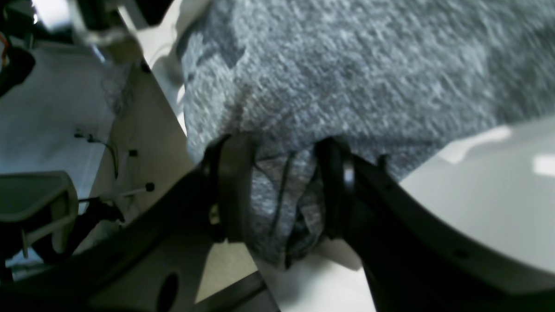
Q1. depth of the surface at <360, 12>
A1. I'd estimate 9.9 centimeters.

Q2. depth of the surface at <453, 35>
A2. I'd estimate 9.1 centimeters.

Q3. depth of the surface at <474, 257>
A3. I'd estimate 4.9 centimeters.

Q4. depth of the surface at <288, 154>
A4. I'd estimate 9.8 centimeters.

